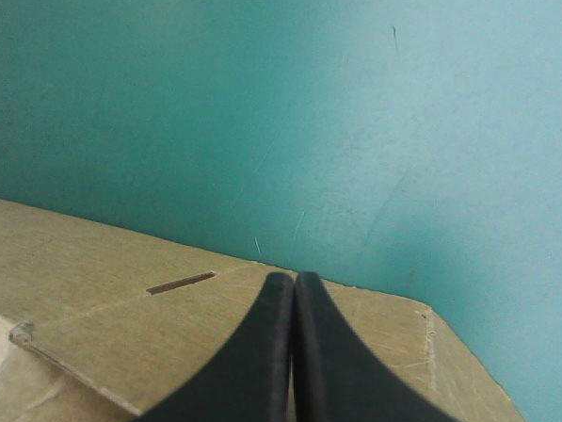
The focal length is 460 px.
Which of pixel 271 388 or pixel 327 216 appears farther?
pixel 327 216

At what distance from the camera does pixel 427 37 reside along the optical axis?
0.273 meters

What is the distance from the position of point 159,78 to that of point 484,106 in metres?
0.208

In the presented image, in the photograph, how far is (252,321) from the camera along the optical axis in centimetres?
9.3

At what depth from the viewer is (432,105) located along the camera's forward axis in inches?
10.46

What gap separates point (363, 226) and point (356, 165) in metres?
0.037

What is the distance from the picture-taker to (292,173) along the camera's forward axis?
0.287 metres

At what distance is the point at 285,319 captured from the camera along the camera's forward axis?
0.095 m

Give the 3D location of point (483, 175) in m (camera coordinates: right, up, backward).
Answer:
(0.112, 0.020, -0.257)

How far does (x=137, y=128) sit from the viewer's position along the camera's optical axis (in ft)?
1.047

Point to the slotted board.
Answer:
(102, 300)

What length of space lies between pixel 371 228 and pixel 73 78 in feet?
0.777

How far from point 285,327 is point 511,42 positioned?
24.3cm

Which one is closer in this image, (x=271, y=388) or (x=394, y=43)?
(x=271, y=388)

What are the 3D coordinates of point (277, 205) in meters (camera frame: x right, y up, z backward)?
(-0.002, 0.003, -0.288)

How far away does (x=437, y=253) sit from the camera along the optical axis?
0.857 feet

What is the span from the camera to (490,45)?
0.263m

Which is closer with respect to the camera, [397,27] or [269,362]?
[269,362]
